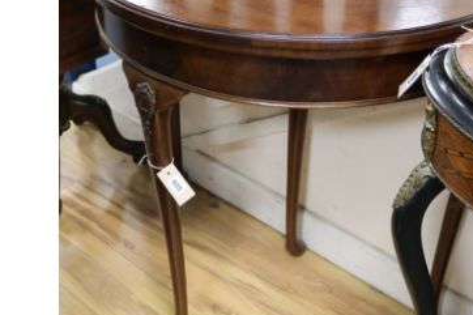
Can you measure the carved table leg at <160, 157> to the spot at <209, 13>? (in centimeters) -> It's about 34 centimeters.
need distance the spot at <386, 302> to the white paper price tag at <175, 183>
(in centimeters) -> I'd say 63 centimeters.
Am I right that the spot at <208, 18> is closer to the camera than the white paper price tag at <175, 183>, or not? -> yes
Compute the norm of the vector from the spot at <467, 248> to the spot at <208, 18>. (in centimeters) -> The distance is about 78 centimeters.
Along the viewing direction, how far away is the carved table leg at <160, 157>? (in centimeters) -> Close to 178 centimeters.
For the spot at <386, 302> and the spot at <209, 13>, whose distance to the camera is larger? -> The more distant is the spot at <386, 302>.
